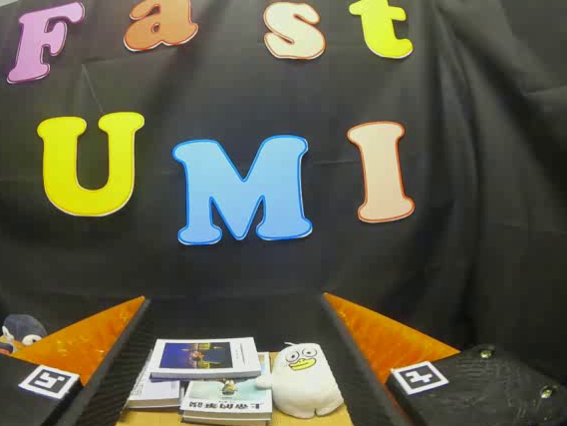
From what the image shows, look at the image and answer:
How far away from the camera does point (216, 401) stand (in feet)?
1.73

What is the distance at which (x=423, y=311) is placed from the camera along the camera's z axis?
0.94m

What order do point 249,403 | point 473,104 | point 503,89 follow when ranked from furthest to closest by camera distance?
point 473,104, point 503,89, point 249,403

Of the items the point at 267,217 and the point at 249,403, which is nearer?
the point at 249,403

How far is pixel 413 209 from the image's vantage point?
0.93 m

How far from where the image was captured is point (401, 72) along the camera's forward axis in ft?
2.98

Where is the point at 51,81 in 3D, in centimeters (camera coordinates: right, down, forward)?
(-73.7, -46.8, 77.2)

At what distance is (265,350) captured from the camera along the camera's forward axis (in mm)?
899

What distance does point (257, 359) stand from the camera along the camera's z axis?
2.157ft

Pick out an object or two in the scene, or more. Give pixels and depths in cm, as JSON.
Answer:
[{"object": "dark blue plush toy", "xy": [21, 331], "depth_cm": 48.3}, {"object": "yellow beak", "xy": [303, 363], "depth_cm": 56.8}]

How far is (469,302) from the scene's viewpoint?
883 millimetres

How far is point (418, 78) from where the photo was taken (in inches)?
35.84

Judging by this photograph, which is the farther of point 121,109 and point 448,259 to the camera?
point 448,259

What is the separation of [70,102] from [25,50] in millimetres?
371

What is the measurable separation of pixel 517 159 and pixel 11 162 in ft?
5.03

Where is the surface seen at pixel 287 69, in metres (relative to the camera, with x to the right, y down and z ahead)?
(0.023, -0.474, 0.868)

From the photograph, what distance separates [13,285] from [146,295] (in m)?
0.49

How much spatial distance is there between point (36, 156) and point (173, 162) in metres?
0.46
